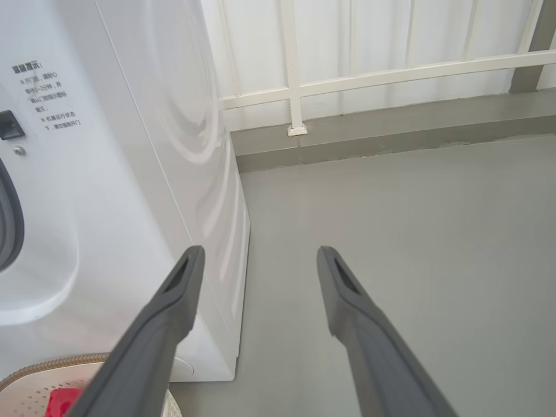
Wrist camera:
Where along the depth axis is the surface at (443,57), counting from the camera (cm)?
approx. 96.9 centimetres

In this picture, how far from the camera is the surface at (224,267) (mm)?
approx. 453 millimetres

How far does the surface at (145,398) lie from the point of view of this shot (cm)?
approx. 5.2 centimetres

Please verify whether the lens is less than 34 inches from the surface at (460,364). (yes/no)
yes

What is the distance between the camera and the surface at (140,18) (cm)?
approx. 24.7 centimetres

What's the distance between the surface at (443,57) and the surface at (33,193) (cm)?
approx. 116.9 centimetres

